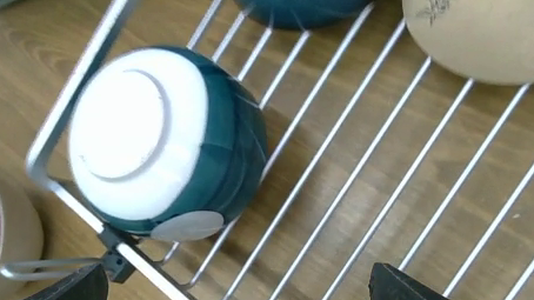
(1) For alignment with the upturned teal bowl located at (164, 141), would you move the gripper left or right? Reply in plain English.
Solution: My answer: left.
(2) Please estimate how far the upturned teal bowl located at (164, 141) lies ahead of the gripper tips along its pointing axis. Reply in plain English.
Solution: Around 92 millimetres to go.
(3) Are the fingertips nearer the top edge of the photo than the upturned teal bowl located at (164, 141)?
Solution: No.
